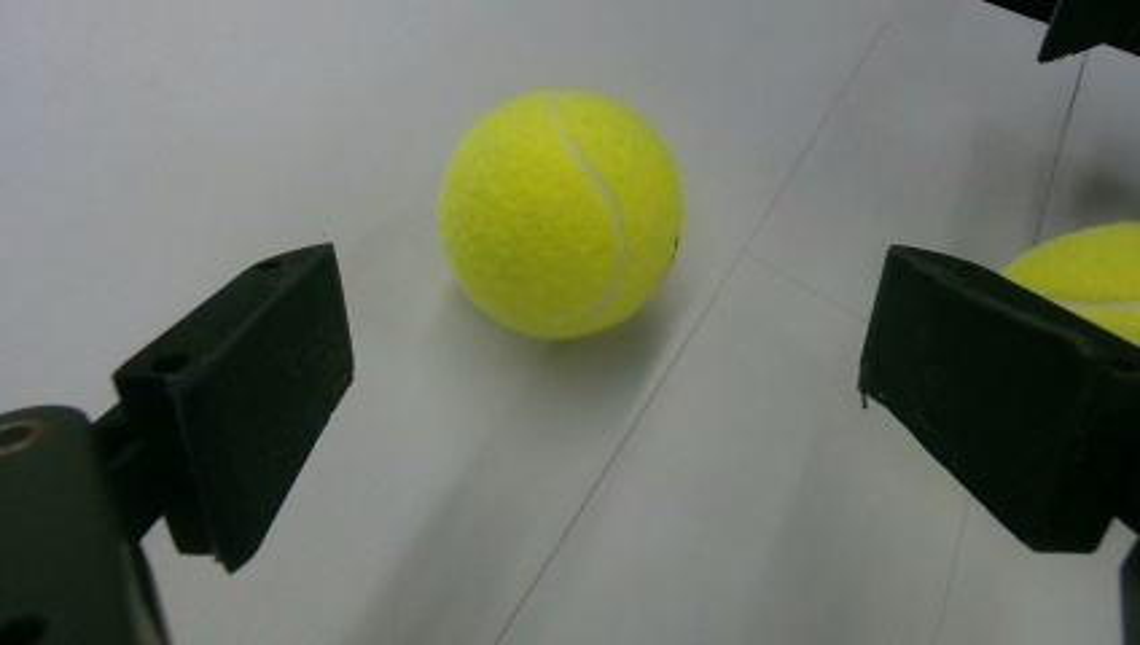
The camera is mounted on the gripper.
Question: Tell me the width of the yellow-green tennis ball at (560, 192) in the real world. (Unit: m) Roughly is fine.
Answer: 0.06 meters

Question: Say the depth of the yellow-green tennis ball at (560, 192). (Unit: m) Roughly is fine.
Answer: 0.13 meters

